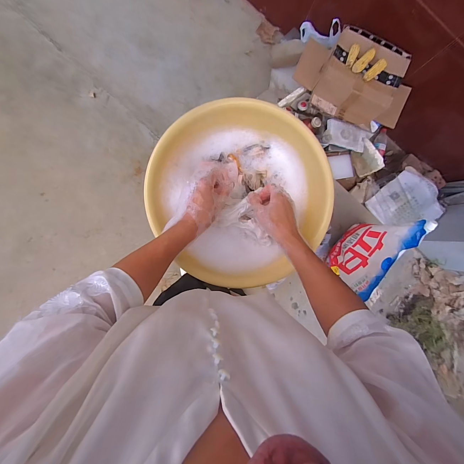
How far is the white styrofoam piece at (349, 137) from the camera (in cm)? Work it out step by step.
Edge pixels: (327, 121), (372, 134)
True span ≈ 22.9 cm
Span in pixels = sqrt((372 - 327)^2 + (134 - 121)^2) = 47 px
Focal length ≈ 250 px
Depth = focal length * true span / span in pixels = 250 * 22.9 / 47 = 121.8 cm
